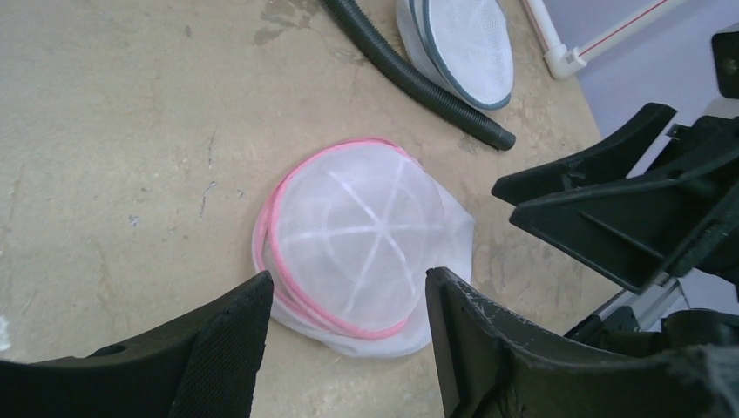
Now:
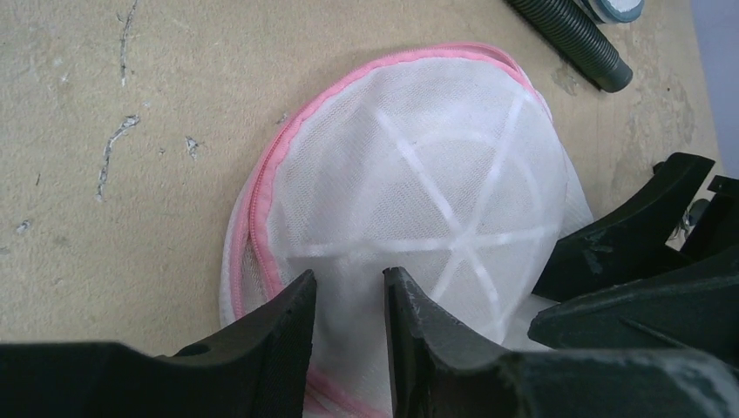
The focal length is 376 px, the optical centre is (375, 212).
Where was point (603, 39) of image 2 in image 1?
[487, 119]
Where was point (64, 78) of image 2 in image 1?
[187, 167]
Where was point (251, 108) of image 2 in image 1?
[267, 175]
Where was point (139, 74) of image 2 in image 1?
[216, 162]
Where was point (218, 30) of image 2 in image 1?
[251, 139]
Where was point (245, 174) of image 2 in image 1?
[265, 207]
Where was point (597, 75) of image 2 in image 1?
[490, 141]
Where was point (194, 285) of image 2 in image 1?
[242, 260]
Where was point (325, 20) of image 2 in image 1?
[305, 128]
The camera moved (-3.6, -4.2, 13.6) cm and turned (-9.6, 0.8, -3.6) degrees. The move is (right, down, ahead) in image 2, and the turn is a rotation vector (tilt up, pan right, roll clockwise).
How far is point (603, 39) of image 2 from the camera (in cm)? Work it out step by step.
Match in image 1: (487, 119)
Lens distortion: small
With the camera's turn undone = (487, 119) rotated by (9.6, -0.8, 3.6) degrees = (495, 57)
Parallax in x = 495 - 603 = -108 px
Pixels from centre = 495 - 375 = 120 px
Depth = (focal length * move right - pixels from centre * move ahead) / parallax = (376 * (-3.6) - 120 * 13.6) / (-108) = (-1353.6 - 1632) / (-108) = -2985.6 / (-108) = 27.6 cm
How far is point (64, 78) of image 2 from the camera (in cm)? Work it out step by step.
Match in image 1: (187, 167)
Lens distortion: small
With the camera's turn undone = (187, 167) rotated by (9.6, -0.8, 3.6) degrees = (178, 88)
Parallax in x = 178 - 64 = 114 px
Pixels from centre = 178 - 375 = -197 px
Depth = (focal length * move right - pixels from centre * move ahead) / parallax = (376 * (-3.6) - (-197) * 13.6) / 114 = (-1353.6 - (-2679.2)) / 114 = 1325.6 / 114 = 11.6 cm
